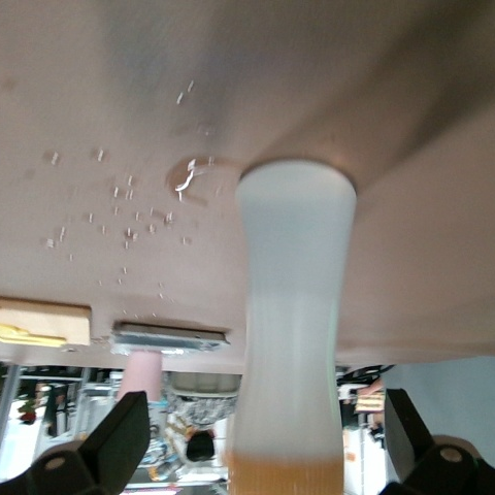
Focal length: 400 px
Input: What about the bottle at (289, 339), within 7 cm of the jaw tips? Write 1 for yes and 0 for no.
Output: 1
